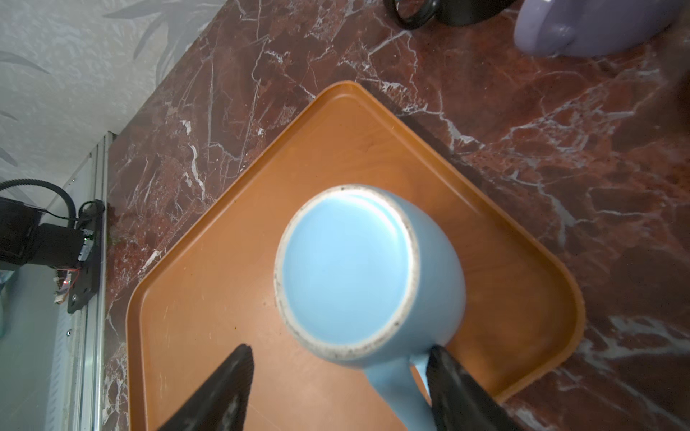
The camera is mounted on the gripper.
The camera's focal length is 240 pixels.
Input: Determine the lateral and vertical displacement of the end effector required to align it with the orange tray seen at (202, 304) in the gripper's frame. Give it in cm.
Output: left by 14.2 cm and down by 11.0 cm
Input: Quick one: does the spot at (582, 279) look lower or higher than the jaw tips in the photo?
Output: higher
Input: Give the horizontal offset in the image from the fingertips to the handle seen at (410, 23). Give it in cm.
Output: right by 7.0 cm
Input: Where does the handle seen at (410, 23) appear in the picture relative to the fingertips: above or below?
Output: above
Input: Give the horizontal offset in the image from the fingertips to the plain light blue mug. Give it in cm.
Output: right by 1.2 cm
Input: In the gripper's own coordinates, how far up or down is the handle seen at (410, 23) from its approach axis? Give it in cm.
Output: up by 13.5 cm
